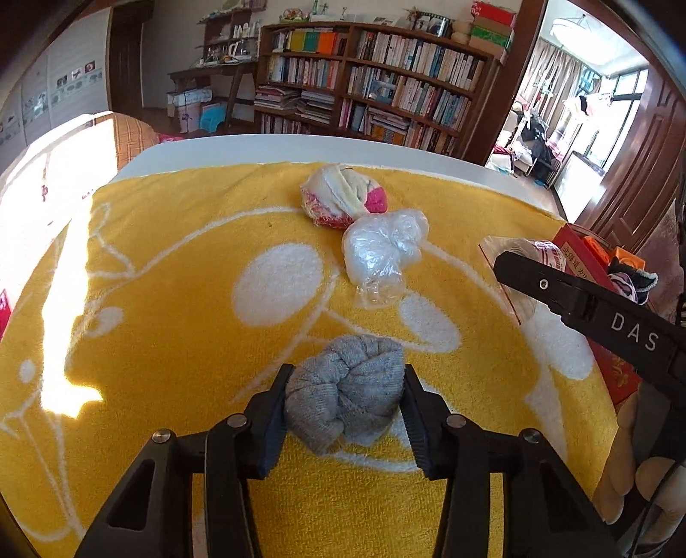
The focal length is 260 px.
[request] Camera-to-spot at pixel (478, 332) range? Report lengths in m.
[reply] 0.166 m
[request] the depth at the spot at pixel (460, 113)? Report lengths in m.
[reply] 1.037 m
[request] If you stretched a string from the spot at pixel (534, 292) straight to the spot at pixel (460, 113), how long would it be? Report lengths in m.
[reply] 1.444 m
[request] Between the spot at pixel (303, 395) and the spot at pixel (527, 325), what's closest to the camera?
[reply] The spot at pixel (303, 395)
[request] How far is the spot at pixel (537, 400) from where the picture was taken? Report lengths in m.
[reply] 0.137 m
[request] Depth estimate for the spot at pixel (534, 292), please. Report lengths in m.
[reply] 0.110 m
